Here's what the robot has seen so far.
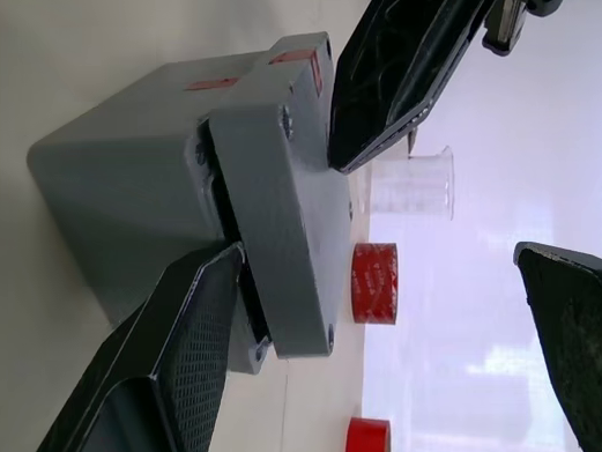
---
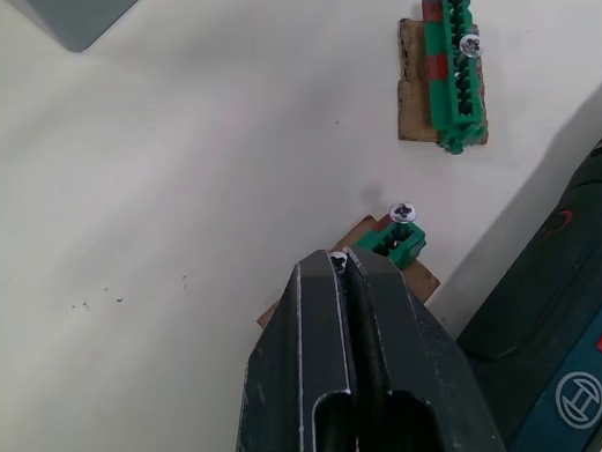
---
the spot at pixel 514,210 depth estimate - 0.135 metres
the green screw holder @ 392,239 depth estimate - 0.122 metres
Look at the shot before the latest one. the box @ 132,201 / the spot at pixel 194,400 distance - 0.046 metres
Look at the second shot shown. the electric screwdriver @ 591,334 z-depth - 0.093 metres
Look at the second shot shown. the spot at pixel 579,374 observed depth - 0.091 metres
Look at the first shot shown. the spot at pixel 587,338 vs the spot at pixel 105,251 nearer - the spot at pixel 587,338
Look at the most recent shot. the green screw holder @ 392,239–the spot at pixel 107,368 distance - 0.086 metres
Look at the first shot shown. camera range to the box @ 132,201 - 0.098 metres
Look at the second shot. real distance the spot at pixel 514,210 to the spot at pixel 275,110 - 0.079 metres
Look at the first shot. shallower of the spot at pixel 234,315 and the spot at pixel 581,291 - the spot at pixel 581,291
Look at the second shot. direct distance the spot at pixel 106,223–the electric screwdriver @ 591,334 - 0.126 metres
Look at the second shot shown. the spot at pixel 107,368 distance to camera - 0.124 metres
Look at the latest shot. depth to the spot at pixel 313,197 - 0.136 metres
